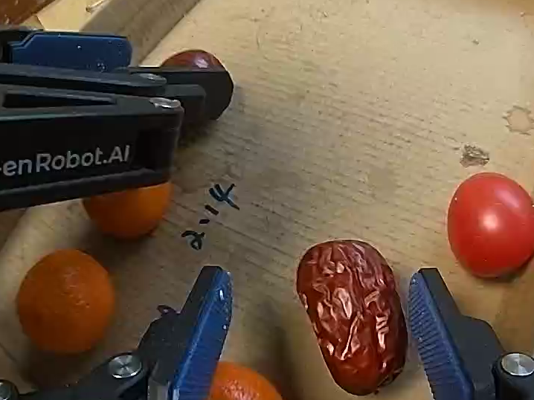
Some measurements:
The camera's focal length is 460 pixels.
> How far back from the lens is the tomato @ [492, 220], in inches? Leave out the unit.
4.9
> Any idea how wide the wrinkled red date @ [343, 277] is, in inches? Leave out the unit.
1.0
